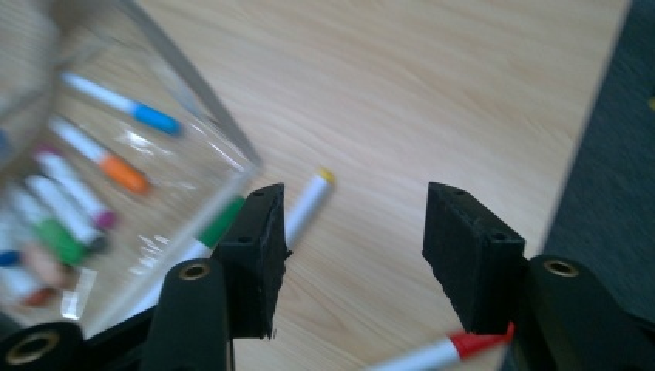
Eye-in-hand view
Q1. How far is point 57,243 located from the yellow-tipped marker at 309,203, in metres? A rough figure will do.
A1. around 0.20 metres

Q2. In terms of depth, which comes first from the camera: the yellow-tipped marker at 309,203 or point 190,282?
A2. point 190,282

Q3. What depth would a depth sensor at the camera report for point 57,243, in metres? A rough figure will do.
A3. around 0.26 metres

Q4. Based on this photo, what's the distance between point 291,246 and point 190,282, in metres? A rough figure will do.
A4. around 0.20 metres

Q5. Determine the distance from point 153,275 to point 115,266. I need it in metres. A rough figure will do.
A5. around 0.04 metres

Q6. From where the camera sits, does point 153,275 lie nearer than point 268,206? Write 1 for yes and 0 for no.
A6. 0

